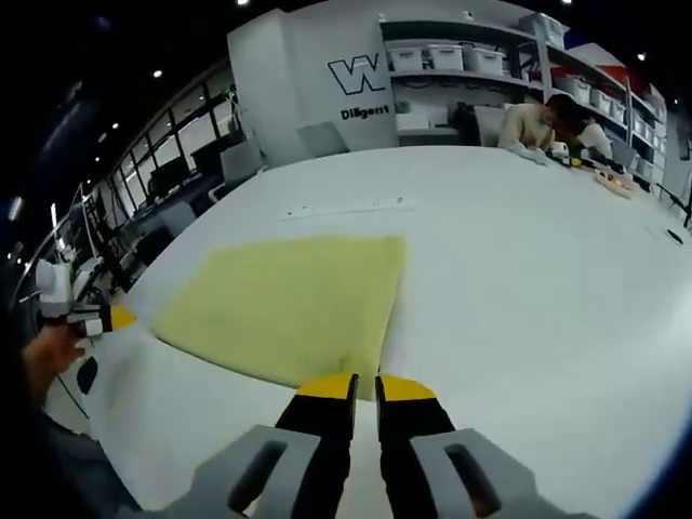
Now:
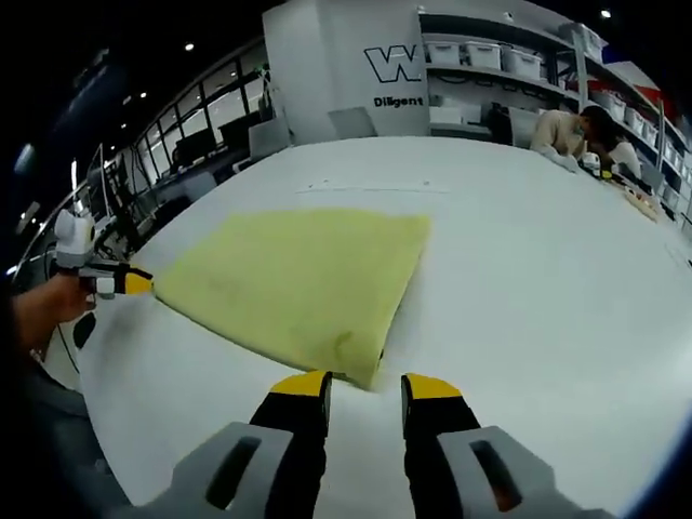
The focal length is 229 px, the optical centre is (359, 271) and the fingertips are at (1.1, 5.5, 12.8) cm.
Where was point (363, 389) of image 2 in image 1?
[366, 400]
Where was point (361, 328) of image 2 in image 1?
[354, 348]
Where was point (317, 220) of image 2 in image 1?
[301, 250]
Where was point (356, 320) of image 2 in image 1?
[348, 341]
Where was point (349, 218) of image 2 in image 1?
[332, 246]
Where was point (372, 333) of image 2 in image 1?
[365, 351]
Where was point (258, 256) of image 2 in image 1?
[250, 292]
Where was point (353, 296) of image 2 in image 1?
[343, 321]
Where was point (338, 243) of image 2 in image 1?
[325, 272]
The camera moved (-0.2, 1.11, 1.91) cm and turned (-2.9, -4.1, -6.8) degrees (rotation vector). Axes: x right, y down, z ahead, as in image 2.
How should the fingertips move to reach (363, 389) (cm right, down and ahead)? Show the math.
Same point in image 1: (366, 400)
Lens distortion: too large to triangulate
Depth ≈ 13.6 cm
Right of the camera ≈ 0.3 cm
Down from the camera ≈ 7.8 cm
Offset = (right, down, depth) − fingertips = (0.3, 7.8, 13.6) − (1.1, 5.5, 12.8) = (-0.8, 2.3, 0.8) cm
Between the fingers? no
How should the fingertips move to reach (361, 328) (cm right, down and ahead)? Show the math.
Same point in image 1: (354, 348)
Lens distortion: small
Without the rotation = (354, 348) rotated by (2.9, 4.1, 6.8) degrees = (362, 335)
Shift in y = 335 − 328 = 7 px, too small to triangulate
Depth ≈ 16.0 cm
Right of the camera = (x − centre x) × depth / focal length = (361 − 359) × 16.0 / 229 = 0.1 cm
Down from the camera = (y − centre y) × depth / focal length = (328 − 271) × 16.0 / 229 = 4.0 cm
Offset = (right, down, depth) − fingertips = (0.1, 4.0, 16.0) − (1.1, 5.5, 12.8) = (-1.0, -1.5, 3.2) cm
Between the fingers? no
